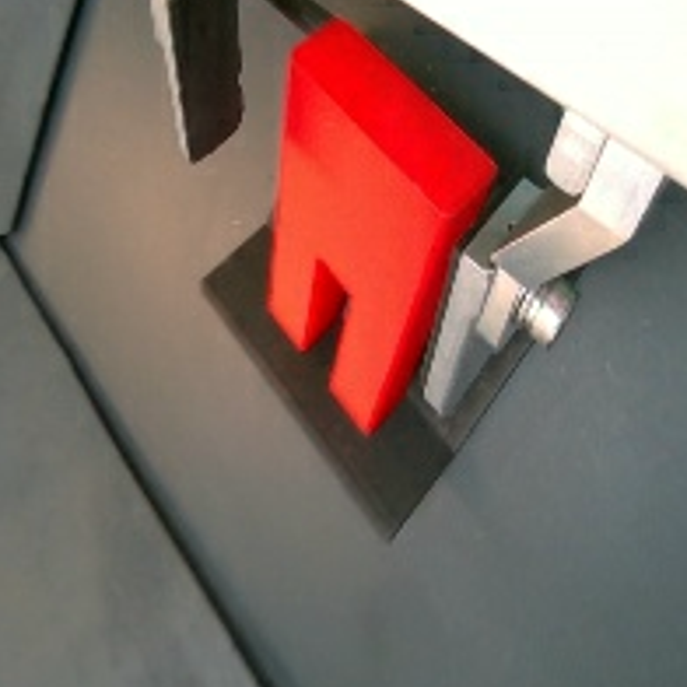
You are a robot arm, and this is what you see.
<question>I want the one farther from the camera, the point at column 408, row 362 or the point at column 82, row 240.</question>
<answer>The point at column 82, row 240.</answer>
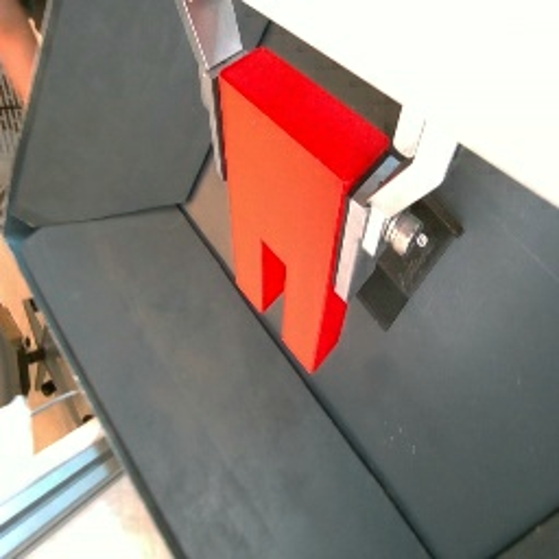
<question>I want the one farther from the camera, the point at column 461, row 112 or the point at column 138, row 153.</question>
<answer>The point at column 138, row 153.</answer>
